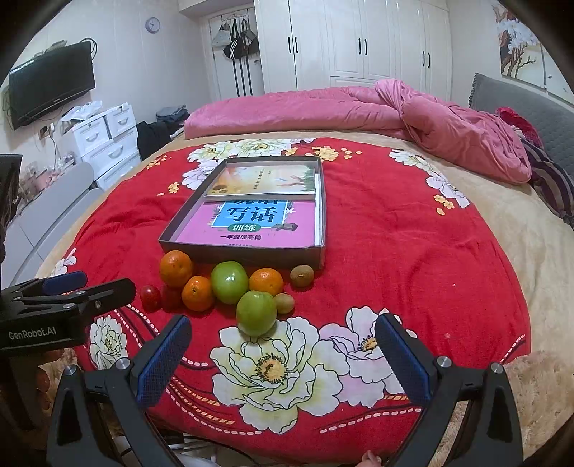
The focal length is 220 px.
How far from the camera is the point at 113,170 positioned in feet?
3.559

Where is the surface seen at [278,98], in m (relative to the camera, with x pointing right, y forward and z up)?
(-0.031, 0.822, 0.691)

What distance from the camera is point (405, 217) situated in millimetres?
317

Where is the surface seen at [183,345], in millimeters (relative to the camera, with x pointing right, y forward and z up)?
(-51, 95, -47)

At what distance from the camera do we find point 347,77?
6.246 ft

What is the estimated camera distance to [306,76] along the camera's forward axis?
6.528 ft

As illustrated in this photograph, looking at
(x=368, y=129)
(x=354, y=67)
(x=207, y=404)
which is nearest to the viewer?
(x=207, y=404)

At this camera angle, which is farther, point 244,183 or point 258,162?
point 258,162

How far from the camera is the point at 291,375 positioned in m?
0.178

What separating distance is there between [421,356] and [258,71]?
3.593 metres

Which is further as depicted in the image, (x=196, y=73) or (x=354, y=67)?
(x=196, y=73)

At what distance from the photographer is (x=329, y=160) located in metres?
0.480

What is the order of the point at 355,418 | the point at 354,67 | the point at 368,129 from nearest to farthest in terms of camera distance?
the point at 355,418 < the point at 368,129 < the point at 354,67

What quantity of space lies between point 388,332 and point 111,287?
16.3 cm

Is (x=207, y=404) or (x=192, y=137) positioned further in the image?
(x=192, y=137)

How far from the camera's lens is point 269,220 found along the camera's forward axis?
335 mm

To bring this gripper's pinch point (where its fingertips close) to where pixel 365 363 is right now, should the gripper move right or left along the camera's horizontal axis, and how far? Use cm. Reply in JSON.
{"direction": "right", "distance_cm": 7.2}

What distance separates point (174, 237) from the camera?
30.9 centimetres

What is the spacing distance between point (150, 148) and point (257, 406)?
1829 mm

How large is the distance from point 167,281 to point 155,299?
36 millimetres

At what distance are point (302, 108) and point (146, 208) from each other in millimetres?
674

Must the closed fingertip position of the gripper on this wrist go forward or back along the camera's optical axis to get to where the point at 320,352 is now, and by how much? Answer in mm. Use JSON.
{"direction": "forward", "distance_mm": 59}

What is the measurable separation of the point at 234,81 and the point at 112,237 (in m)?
3.426

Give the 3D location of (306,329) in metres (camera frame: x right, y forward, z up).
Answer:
(0.022, 0.207, -0.077)

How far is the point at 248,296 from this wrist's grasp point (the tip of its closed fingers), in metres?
0.085

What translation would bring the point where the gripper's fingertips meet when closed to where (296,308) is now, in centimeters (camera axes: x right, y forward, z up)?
(1.1, 9.9, -2.4)

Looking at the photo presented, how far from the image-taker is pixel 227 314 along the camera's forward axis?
23.0cm
